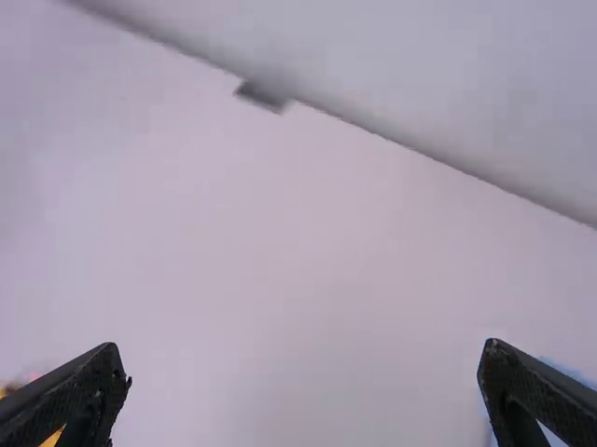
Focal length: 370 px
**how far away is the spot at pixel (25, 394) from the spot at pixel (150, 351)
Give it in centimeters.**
27.6 centimeters

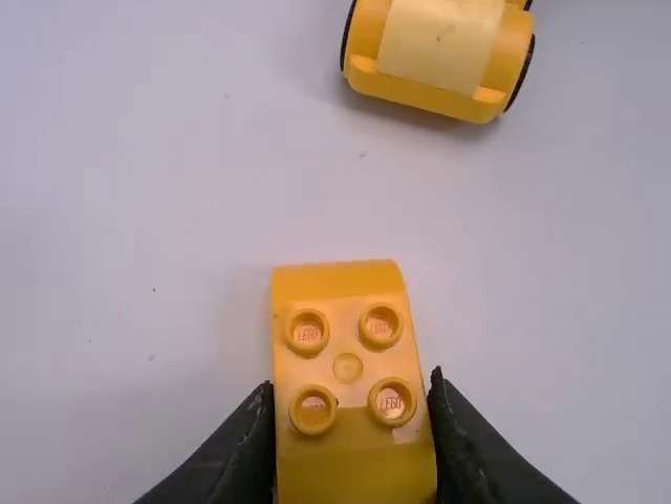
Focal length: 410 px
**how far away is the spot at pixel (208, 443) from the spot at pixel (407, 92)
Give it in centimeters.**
11.5 centimeters

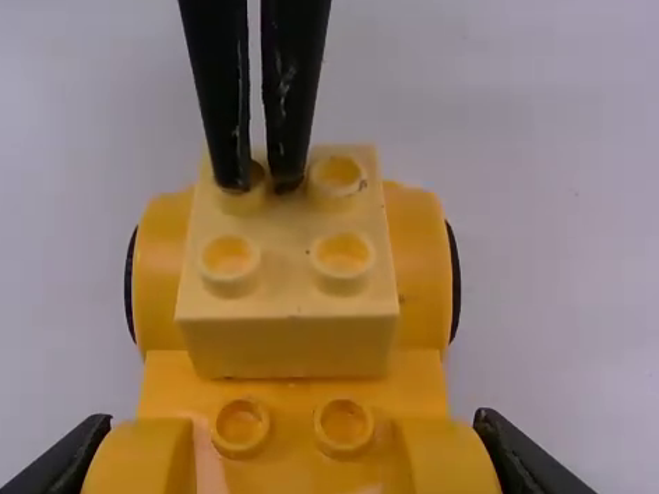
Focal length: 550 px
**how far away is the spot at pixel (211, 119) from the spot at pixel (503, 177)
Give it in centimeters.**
9.9 centimeters

